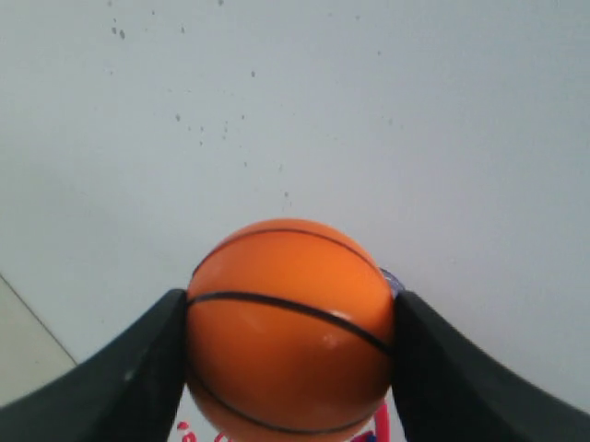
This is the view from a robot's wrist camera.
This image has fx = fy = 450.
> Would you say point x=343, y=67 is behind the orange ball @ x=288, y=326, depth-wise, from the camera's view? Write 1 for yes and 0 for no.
1
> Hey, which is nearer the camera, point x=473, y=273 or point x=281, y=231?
Point x=281, y=231.
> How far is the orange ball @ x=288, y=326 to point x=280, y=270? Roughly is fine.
Approx. 12 mm.
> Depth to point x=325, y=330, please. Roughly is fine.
Approx. 96 mm.
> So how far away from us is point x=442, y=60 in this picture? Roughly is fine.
Approx. 171 mm.
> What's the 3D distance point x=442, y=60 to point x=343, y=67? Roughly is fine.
Approx. 44 mm.
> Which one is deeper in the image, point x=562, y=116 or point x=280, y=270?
Point x=562, y=116.
